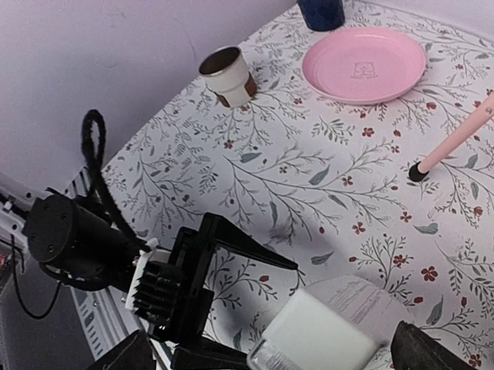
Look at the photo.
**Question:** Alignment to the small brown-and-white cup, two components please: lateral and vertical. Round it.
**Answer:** left by 6 cm and up by 9 cm

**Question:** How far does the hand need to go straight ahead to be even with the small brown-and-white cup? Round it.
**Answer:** 39 cm

